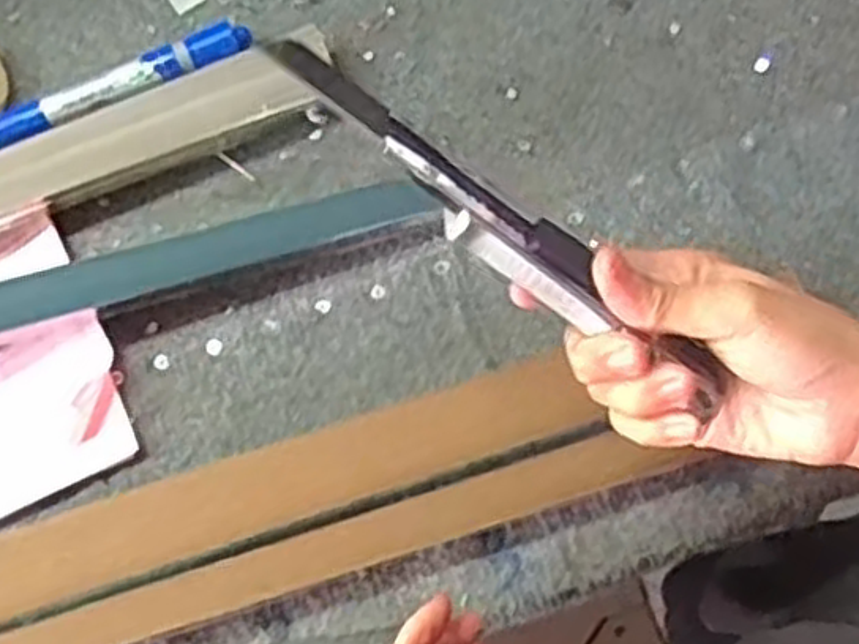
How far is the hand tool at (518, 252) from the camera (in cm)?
34.2
